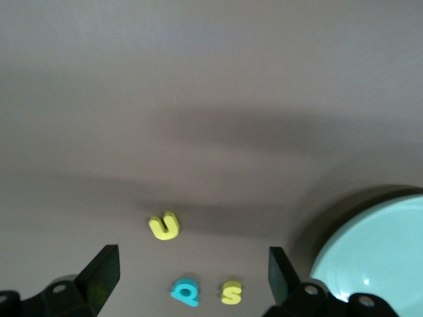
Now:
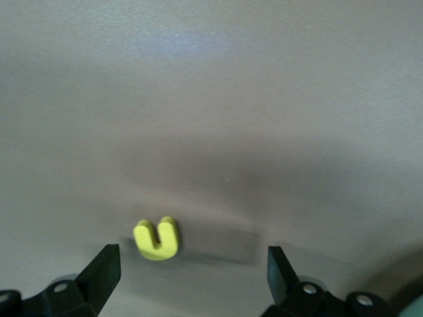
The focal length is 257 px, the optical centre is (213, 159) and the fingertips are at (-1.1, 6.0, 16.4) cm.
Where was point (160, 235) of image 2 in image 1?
[166, 224]
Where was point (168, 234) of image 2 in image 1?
[171, 222]
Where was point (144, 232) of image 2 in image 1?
[155, 223]
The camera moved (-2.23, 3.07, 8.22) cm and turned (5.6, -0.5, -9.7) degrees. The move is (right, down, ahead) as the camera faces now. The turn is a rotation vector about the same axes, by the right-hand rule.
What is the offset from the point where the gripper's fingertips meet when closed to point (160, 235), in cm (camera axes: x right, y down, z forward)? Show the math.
Same point in image 1: (166, 224)
Lens distortion: small
With the camera's turn undone = (166, 224) rotated by (-5.6, 0.5, 9.7) degrees = (154, 242)
Shift in y = 242 - 235 = 7 px, too small to triangulate
Estimated depth: about 15.0 cm
Right of the camera = (x - centre x) * depth / focal length = (160 - 213) * 15.0 / 257 = -3.1 cm
Down from the camera = (y - centre y) * depth / focal length = (235 - 159) * 15.0 / 257 = 4.4 cm
From the fingertips = (right, down, depth) - fingertips = (-3.1, 4.4, 15.0) - (-1.1, 6.0, 16.4) = (-2.0, -1.6, -1.4) cm
Is that point where the fingertips would close? maybe
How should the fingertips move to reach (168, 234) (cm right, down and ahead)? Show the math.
Same point in image 1: (171, 222)
Lens distortion: small
With the camera's turn undone = (171, 222) rotated by (-5.6, 0.5, 9.7) degrees = (160, 241)
Shift in x = 160 - 168 = -8 px, too small to triangulate
Estimated depth: about 14.9 cm
Right of the camera = (x - centre x) * depth / focal length = (168 - 213) * 14.9 / 257 = -2.6 cm
Down from the camera = (y - centre y) * depth / focal length = (234 - 159) * 14.9 / 257 = 4.3 cm
From the fingertips = (right, down, depth) - fingertips = (-2.6, 4.3, 14.9) - (-1.1, 6.0, 16.4) = (-1.5, -1.7, -1.5) cm
Is that point where the fingertips would close? maybe
